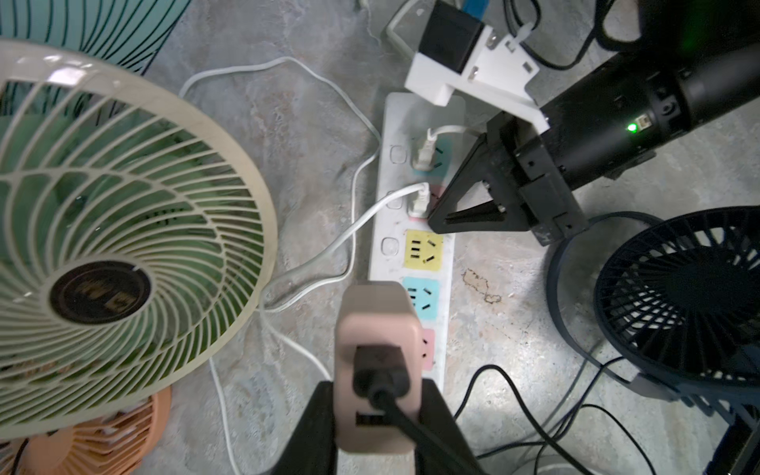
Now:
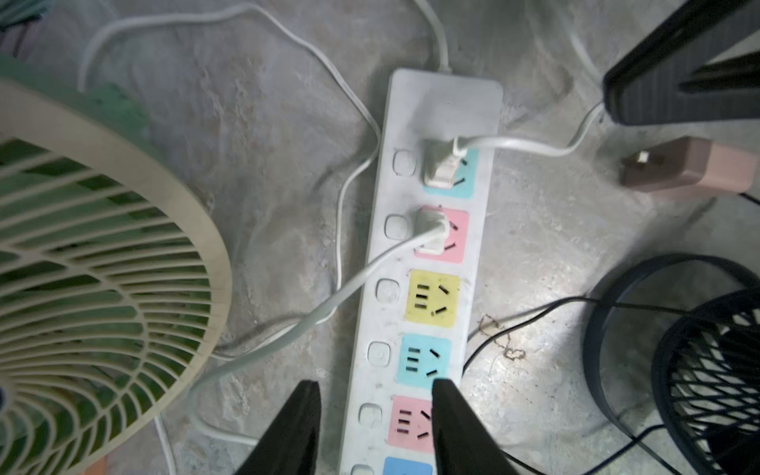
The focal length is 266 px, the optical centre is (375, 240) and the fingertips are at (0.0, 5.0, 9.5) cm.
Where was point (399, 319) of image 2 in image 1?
[399, 266]
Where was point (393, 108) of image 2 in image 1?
[388, 118]
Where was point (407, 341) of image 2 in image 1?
[406, 283]
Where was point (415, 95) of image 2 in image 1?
[403, 109]
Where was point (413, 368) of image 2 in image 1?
[412, 303]
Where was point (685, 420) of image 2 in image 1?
[621, 332]
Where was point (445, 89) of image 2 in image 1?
[424, 103]
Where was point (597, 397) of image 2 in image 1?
[559, 326]
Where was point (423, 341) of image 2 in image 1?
[418, 282]
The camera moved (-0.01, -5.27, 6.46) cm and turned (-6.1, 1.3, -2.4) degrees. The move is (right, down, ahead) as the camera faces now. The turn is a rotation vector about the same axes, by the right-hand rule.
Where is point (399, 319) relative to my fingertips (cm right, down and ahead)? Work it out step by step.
In image 1: (399, 266)
Lens distortion: small
Without the rotation = (399, 266) rotated by (6.1, -1.3, 2.4) degrees = (392, 238)
Parallax in y = 238 - 319 = -81 px
Pixels from centre = 238 - 240 = -2 px
Depth = (focal length · move down - pixels from centre · move ahead) / parallax = (266 · (-5.27) - (-2) · 6.46) / (-81) = (-1401.82 - (-12.92)) / (-81) = -1388.9 / (-81) = 17.1 cm
Right of the camera ≈ 1.5 cm
Down from the camera ≈ 4.8 cm
Offset = (right, down, depth) - fingertips = (1.5, 4.8, 17.1) - (0.0, 5.0, 9.5) = (1.5, -0.2, 7.6) cm
Is that point where the fingertips would close? no
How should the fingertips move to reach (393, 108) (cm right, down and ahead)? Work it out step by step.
In image 1: (388, 118)
Lens distortion: small, but non-square pixels can throw off triangulation
Depth by eye ≈ 17.7 cm
Right of the camera ≈ 1.2 cm
Down from the camera ≈ -8.2 cm
Offset = (right, down, depth) - fingertips = (1.2, -8.2, 17.7) - (0.0, 5.0, 9.5) = (1.2, -13.2, 8.2) cm
Is that point where the fingertips would close? no
